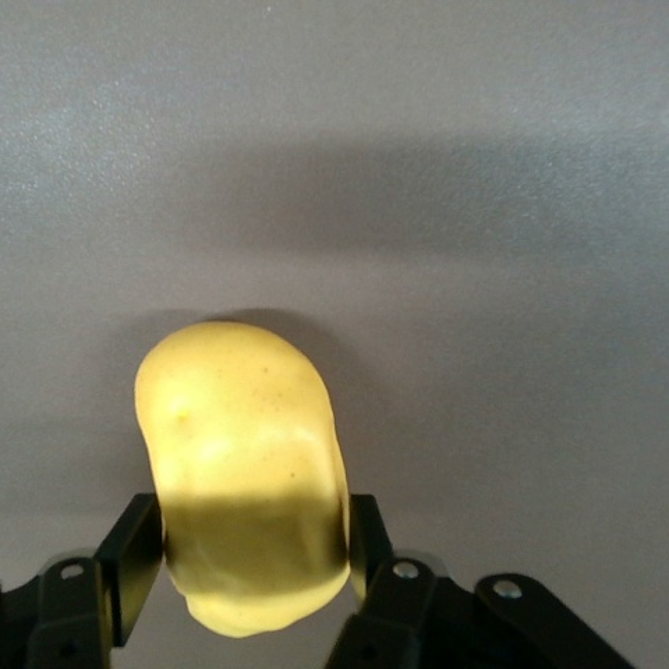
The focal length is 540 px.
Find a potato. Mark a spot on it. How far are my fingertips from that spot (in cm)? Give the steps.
Where the fingertips would meet: at (254, 544), depth ~ 16.4 cm
Potato: at (233, 404), depth ~ 14.2 cm
Ahead = object depth - fingertip depth = 14.2 - 16.4 = -2.2 cm
Right of the fingertips ~ -0.4 cm
Down from the fingertips ~ -4.5 cm
Distance = sqrt(ahead**2 + right**2 + down**2) = sqrt((-2.2)**2 + (-0.4)**2 + (-4.5)**2) = 5.0 cm
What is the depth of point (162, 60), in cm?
14.2
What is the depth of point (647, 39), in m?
0.142
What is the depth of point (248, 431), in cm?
14.1
